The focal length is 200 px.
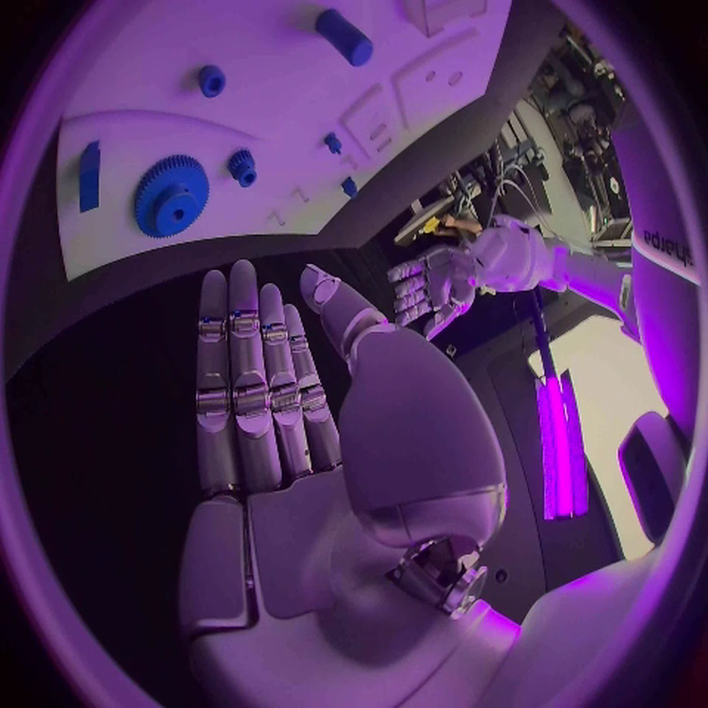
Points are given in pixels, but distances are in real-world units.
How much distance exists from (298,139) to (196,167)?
10.2 cm

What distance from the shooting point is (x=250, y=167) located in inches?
4.84

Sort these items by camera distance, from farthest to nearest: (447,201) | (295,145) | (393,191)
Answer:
(447,201)
(393,191)
(295,145)

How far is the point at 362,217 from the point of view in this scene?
48.9cm

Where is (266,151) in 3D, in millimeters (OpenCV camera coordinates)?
(-76, -150, 138)

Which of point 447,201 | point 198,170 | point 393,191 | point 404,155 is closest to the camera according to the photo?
point 198,170

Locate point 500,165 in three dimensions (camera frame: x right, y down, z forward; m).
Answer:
(0.604, -0.597, 0.513)

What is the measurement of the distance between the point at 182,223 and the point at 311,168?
0.526 feet

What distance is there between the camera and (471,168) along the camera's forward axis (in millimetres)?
597

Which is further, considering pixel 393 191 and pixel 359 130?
pixel 393 191

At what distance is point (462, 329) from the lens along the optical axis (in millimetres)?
2482

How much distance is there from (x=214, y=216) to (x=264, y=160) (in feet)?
0.230

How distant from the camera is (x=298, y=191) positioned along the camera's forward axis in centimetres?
22.6

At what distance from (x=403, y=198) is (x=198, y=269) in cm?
55.7

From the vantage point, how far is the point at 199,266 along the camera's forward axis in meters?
0.220

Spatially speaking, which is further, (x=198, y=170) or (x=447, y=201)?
(x=447, y=201)

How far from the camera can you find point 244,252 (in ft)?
0.925

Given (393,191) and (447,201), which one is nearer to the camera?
(393,191)

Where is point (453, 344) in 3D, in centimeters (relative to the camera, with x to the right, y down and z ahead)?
(146.5, -10.0, 254.7)

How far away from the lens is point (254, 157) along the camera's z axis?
135mm

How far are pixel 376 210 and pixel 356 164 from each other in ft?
1.009

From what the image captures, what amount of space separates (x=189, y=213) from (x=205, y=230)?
66 mm

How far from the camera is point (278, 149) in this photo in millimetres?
145
